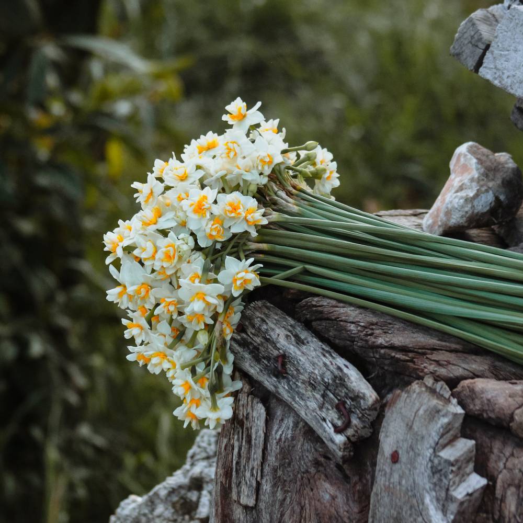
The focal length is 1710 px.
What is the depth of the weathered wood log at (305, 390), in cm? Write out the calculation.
Endpoints: (241, 315), (371, 433)
True size ~ 14.7 cm
Size in pixels = sqrt((371 - 241)**2 + (433 - 315)**2) = 176 px
Distance = focal length * true size / size in pixels = 1710 * 14.7 / 176 = 142.8 cm
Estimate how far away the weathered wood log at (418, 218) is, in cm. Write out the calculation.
Endpoints: (374, 213), (502, 242)
True size ~ 12.1 cm
Size in pixels = sqrt((502 - 374)**2 + (242 - 213)**2) = 131 px
Distance = focal length * true size / size in pixels = 1710 * 12.1 / 131 = 157.9 cm
